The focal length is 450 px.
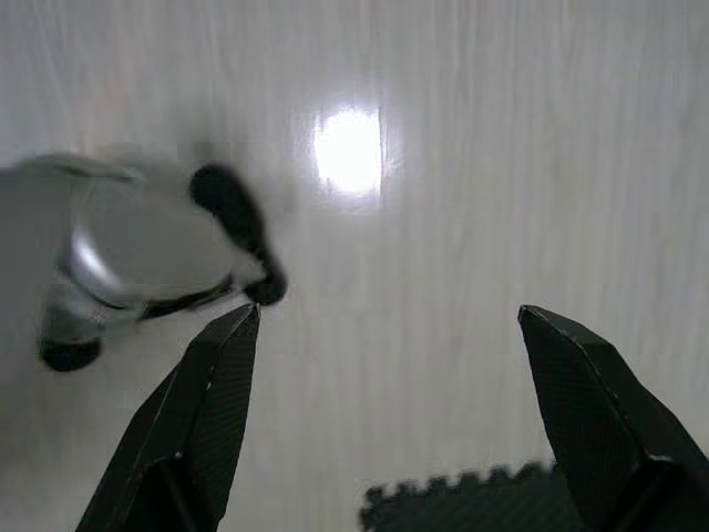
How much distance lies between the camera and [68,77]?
516mm

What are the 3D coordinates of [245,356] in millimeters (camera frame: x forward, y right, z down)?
(100, -24, 22)

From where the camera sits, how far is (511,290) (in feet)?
2.06

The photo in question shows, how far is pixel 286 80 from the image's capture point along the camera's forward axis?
546mm

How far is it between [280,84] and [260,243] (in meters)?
0.20

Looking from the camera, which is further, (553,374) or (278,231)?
(278,231)

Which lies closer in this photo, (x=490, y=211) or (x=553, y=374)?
(x=553, y=374)

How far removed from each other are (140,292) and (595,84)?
1.952ft

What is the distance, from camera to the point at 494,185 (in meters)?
0.60

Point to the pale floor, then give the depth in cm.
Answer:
(464, 222), 60.5 cm

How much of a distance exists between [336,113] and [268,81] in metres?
0.09

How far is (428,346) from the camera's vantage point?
0.64 meters

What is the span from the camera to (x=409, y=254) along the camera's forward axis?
0.61 meters

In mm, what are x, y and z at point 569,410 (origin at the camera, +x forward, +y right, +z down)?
(87, 42, 30)

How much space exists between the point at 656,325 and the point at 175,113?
714 mm

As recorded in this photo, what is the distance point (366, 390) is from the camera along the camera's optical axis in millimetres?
646

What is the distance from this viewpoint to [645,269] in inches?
24.66
